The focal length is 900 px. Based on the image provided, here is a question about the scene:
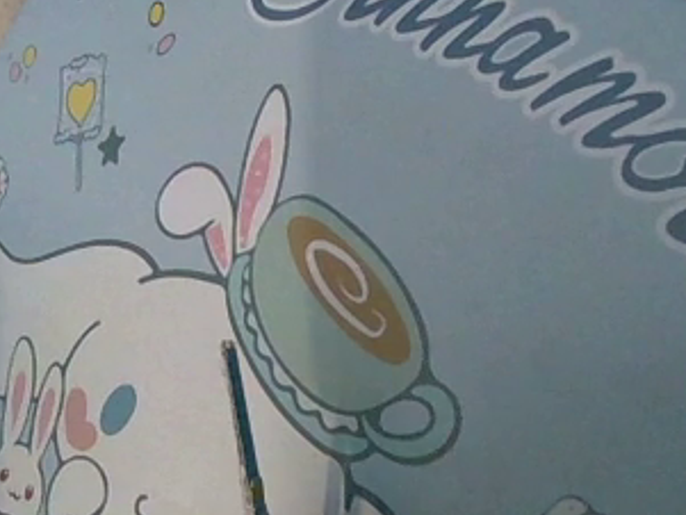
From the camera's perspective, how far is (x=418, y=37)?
0.107 m

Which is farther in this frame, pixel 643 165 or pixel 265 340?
pixel 265 340

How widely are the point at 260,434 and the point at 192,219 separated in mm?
32

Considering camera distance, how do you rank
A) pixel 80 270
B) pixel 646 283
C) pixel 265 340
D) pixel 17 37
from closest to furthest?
1. pixel 646 283
2. pixel 265 340
3. pixel 80 270
4. pixel 17 37

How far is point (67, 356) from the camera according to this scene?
0.426ft

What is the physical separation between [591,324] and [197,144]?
0.060 m

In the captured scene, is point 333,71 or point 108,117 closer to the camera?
point 333,71

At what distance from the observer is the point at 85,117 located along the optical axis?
138 mm

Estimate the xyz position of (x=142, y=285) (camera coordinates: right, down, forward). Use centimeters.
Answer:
(-2.8, 0.4, 12.4)

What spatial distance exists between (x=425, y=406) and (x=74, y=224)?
0.066 meters

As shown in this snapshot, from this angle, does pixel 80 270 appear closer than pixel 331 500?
No

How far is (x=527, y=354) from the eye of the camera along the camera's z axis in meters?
0.093

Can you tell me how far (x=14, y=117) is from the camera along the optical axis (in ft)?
0.488

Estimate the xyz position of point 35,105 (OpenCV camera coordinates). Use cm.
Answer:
(-5.2, -2.5, 14.6)

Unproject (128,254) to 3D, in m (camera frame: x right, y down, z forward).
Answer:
(-0.031, 0.000, 0.127)

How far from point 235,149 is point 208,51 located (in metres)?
0.017

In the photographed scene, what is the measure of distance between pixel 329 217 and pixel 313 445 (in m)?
0.027

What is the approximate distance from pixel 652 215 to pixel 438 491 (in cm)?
3.5

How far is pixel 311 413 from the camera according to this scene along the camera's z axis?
0.105 meters

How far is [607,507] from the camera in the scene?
0.281 ft

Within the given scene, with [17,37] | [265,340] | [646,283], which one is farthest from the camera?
[17,37]

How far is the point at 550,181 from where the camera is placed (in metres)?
0.095

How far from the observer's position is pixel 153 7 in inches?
5.28
